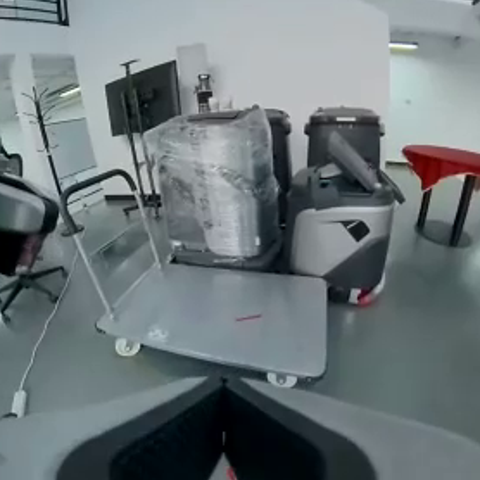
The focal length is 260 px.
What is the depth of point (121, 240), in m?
1.31
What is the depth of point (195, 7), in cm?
224.0
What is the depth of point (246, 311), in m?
1.24
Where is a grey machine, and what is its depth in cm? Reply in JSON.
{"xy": [344, 201], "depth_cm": 117.8}
